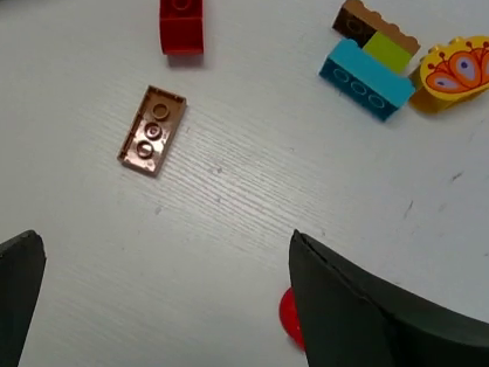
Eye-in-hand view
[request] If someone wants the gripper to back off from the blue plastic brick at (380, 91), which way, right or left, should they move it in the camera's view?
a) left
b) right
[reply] a) left
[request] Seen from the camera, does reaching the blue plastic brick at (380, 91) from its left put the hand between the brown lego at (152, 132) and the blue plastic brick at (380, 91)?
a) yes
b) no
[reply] a) yes
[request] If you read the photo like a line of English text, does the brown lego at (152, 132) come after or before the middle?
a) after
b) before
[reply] b) before
